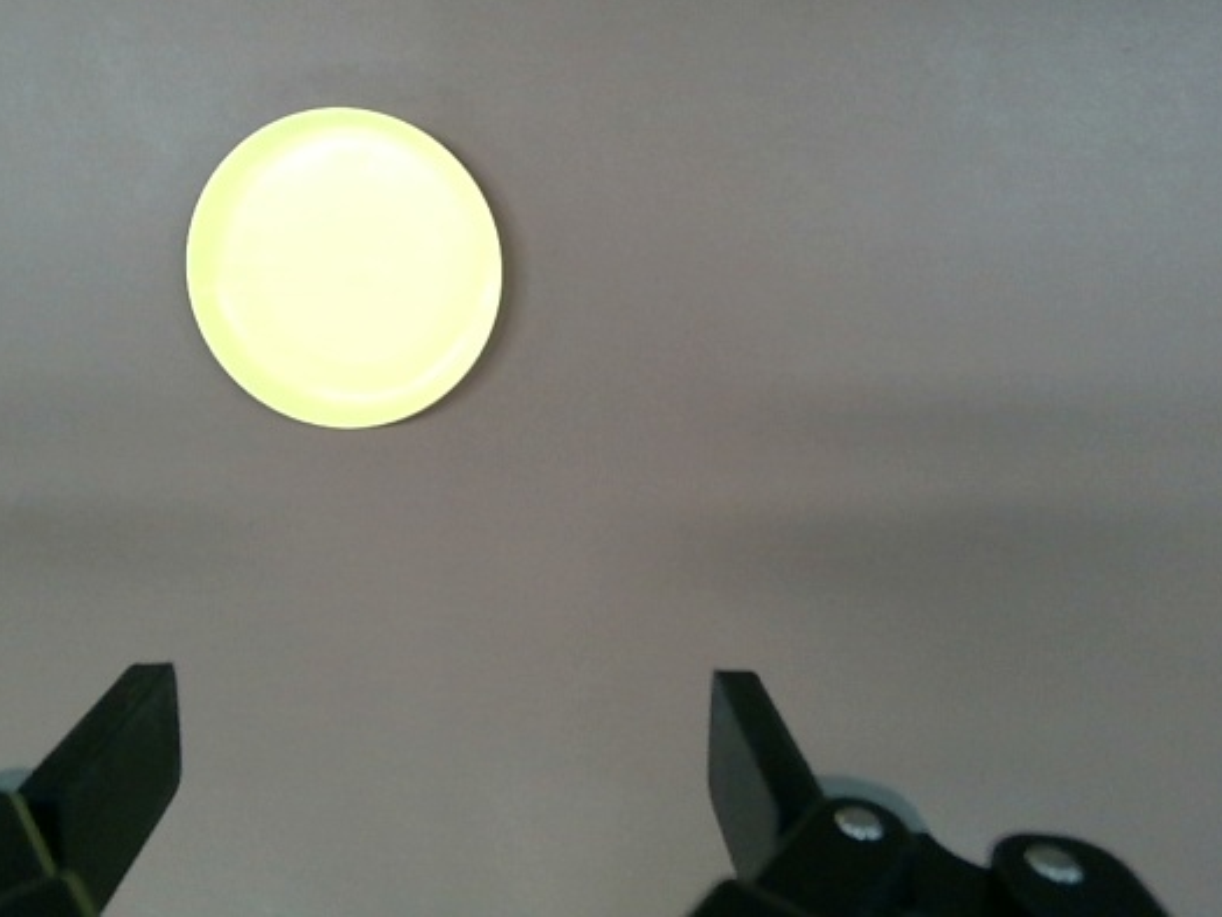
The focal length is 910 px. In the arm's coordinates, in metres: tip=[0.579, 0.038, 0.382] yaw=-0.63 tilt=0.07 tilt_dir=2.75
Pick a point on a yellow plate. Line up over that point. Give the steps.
Yellow plate: at (346, 257)
Going straight down, the gripper lands at: (532, 376)
Gap right in the picture: about -0.110 m
Gap up in the picture: about 0.071 m
Picture right, in the arm's axes = (cos(yaw), sin(yaw)) = (cos(-0.63), sin(-0.63)) = (0.808, -0.589)
Picture up, in the arm's axes = (-sin(yaw), cos(yaw)) = (0.589, 0.808)
Move = gap right * picture right + gap up * picture up = -0.110 * (0.808, -0.589) + 0.071 * (0.589, 0.808) = (-0.047, 0.122) m
Goal = tip + move = (0.579, 0.038) + (-0.047, 0.122) = (0.532, 0.160) m
Length of the move = sqrt((-0.047)^2 + 0.122^2) = 0.131 m
Lined up already (within 0.02 m)? 0.131 >= 0.02, so no
